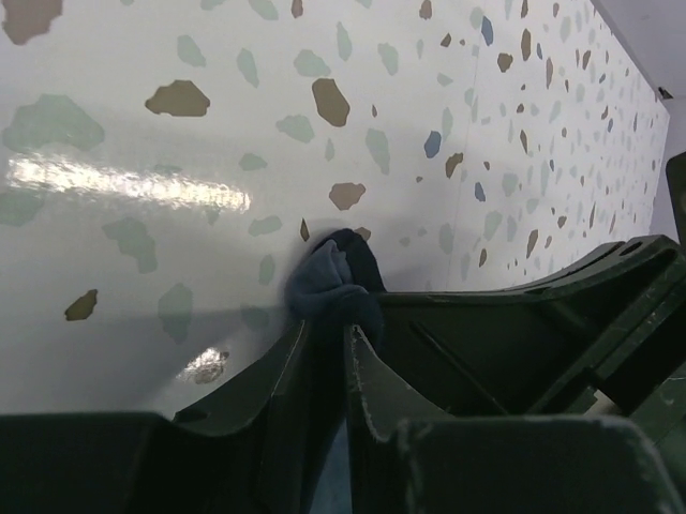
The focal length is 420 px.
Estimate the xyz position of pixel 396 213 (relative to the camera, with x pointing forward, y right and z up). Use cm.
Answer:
(20.5, 2.3, 2.3)

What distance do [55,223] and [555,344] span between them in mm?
161

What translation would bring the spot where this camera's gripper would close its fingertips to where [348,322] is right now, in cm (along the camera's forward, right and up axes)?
(0.8, 0.8, 0.1)

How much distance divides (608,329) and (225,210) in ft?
0.433

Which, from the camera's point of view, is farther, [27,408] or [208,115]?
[208,115]

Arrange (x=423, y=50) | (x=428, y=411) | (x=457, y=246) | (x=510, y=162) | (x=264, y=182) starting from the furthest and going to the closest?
(x=510, y=162) > (x=457, y=246) > (x=423, y=50) > (x=264, y=182) > (x=428, y=411)

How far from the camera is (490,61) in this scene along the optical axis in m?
0.243

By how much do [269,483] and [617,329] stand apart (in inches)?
4.72

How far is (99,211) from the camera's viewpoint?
0.384 feet

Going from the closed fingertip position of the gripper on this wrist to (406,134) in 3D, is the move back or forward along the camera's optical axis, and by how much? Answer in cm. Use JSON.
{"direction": "forward", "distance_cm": 5.4}

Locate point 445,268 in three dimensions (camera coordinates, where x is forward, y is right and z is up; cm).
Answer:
(24.2, 5.5, -0.4)

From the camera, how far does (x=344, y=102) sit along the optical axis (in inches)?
6.78

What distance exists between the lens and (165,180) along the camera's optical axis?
0.128 m

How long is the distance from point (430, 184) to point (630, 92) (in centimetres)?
36.4

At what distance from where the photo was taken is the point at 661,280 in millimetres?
130

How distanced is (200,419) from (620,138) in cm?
50.5

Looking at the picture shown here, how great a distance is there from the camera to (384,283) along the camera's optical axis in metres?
0.207

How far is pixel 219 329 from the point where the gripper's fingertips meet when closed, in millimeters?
38

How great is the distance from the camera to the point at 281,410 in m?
0.076

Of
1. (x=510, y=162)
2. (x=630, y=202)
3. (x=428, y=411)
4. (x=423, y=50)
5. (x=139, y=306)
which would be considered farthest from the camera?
(x=630, y=202)

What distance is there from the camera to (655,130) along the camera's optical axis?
52.9cm

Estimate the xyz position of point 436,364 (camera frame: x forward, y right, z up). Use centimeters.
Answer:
(15.9, 3.3, -4.0)

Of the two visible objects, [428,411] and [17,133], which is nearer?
[428,411]

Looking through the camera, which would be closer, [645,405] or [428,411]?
[428,411]

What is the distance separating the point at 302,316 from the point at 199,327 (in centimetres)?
3.9

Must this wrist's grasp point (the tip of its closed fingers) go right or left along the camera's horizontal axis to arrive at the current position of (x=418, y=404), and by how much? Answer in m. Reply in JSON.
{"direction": "right", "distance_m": 0.021}

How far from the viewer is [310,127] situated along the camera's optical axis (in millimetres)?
162
